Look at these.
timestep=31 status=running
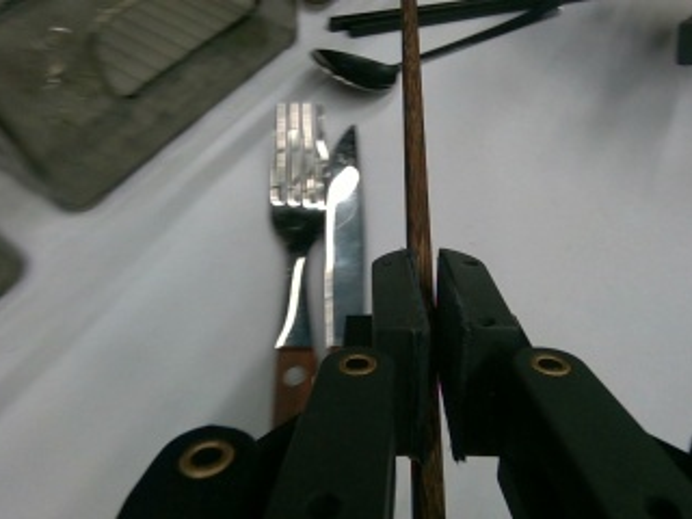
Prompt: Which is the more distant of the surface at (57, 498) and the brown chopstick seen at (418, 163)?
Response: the surface at (57, 498)

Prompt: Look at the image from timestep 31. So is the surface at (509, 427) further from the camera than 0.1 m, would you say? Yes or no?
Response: no

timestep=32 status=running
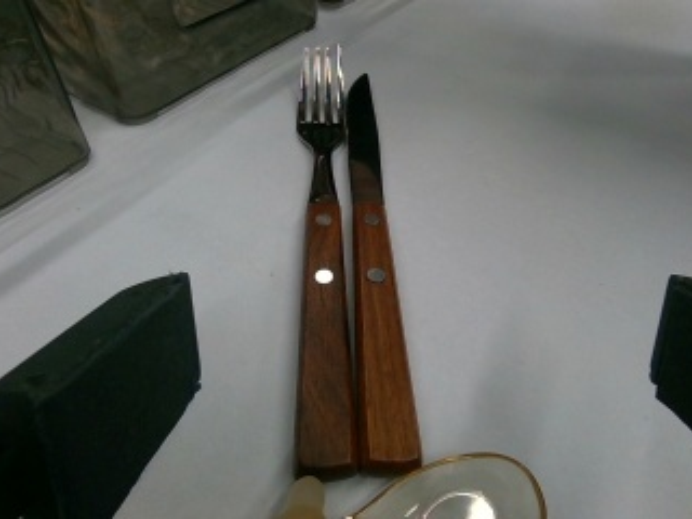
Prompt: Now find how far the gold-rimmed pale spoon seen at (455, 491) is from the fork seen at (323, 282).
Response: 0.073 m

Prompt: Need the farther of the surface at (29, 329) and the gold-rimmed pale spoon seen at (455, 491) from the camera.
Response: the surface at (29, 329)

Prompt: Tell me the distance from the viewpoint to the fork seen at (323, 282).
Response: 0.155 m

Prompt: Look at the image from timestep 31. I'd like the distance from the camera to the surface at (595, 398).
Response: 0.060 m

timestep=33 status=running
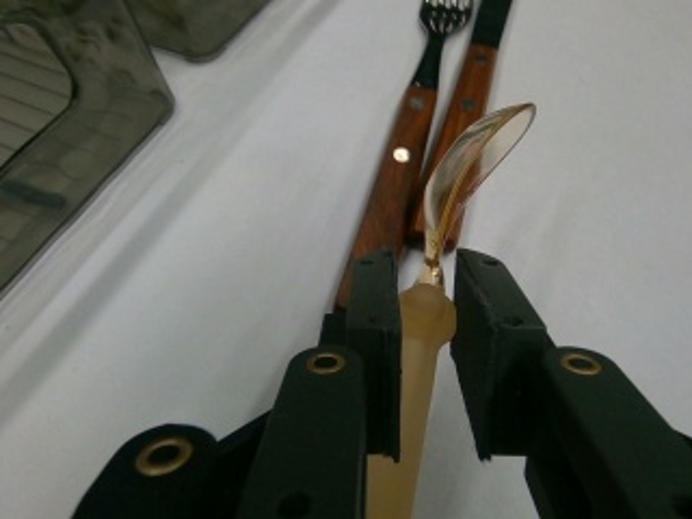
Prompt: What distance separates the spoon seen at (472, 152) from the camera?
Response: 0.112 m

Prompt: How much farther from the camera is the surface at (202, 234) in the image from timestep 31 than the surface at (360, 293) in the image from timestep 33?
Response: 0.099 m

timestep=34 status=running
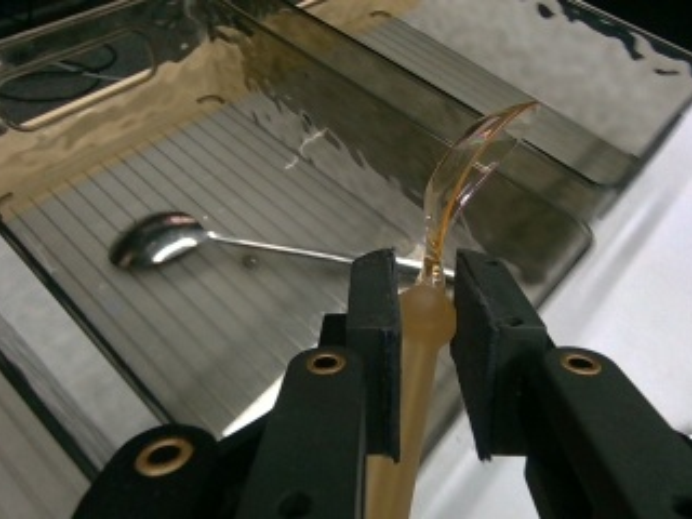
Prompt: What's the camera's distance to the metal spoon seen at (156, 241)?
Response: 0.243 m

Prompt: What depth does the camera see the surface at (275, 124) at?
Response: 0.297 m

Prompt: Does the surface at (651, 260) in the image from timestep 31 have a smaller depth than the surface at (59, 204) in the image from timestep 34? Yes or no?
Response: yes

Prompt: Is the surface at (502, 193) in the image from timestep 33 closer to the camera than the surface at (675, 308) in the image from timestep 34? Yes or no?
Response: yes

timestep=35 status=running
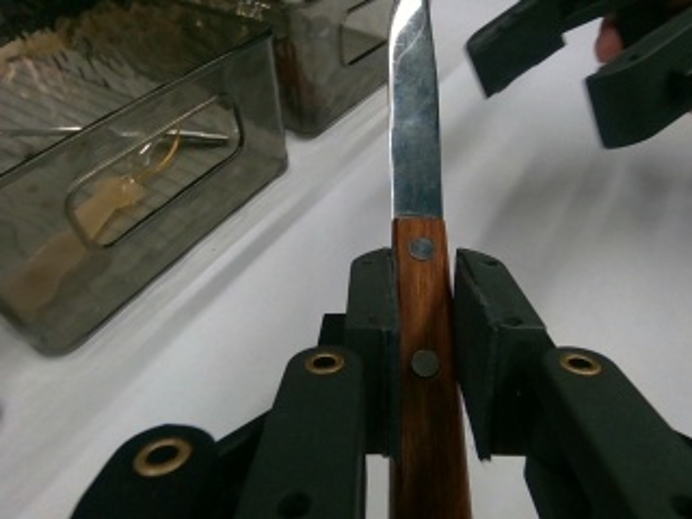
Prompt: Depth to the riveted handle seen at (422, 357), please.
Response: 0.085 m

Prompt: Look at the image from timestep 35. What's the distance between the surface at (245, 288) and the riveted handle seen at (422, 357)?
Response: 0.141 m

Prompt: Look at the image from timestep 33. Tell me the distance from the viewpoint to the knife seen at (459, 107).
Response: 0.177 m

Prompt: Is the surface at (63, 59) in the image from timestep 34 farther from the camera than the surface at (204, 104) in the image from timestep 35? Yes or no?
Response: yes

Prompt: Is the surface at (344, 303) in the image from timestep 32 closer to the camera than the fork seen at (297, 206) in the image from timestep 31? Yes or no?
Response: yes

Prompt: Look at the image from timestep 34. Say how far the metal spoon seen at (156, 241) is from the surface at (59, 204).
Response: 0.072 m

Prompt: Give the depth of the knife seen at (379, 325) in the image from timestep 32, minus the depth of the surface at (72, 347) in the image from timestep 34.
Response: -0.078 m

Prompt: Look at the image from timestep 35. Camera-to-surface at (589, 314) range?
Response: 0.199 m

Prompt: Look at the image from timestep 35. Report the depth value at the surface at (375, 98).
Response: 0.321 m

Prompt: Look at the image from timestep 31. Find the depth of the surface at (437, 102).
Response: 0.237 m

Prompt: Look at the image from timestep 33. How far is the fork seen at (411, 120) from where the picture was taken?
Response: 0.175 m

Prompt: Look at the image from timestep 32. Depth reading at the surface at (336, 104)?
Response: 0.238 m

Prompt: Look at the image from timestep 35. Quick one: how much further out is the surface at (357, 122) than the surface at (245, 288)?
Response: 0.088 m

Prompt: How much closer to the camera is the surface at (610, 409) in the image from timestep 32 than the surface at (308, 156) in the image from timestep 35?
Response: 0.137 m

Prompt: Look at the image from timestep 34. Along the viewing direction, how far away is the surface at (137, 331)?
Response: 0.229 m

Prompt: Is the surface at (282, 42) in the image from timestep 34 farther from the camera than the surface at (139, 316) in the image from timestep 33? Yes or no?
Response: yes

